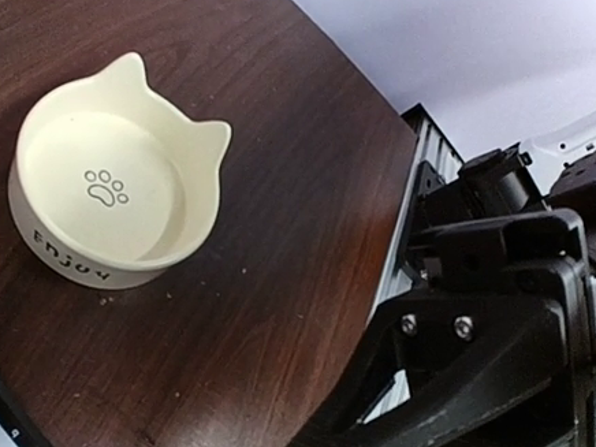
Operator: I'm trying to figure out if the spot at (181,211) or the spot at (577,410) is closer to the camera. Which?
Robot: Closer: the spot at (577,410)
Operator: The spot at (413,111) — depth? No need to be exact.
Robot: Close to 68 centimetres.
Operator: ok so the spot at (294,368) and the spot at (447,74), which one is further away from the camera in this shot
Robot: I think the spot at (447,74).
Operator: Compute the depth of the spot at (330,192) in camera coordinates. No need to be exact.
Robot: Somewhere near 43 centimetres.
Operator: Distance, the spot at (330,192) to the spot at (181,211)? No need to be exact.
Robot: Best guess: 18 centimetres.
Operator: Where along the depth axis is the spot at (499,408), counting from the camera? No need to be exact.
Robot: I'd estimate 10 centimetres.
Operator: what is distance between the spot at (499,408) and the spot at (447,74)
No need to be exact.
Robot: I'd say 61 centimetres.
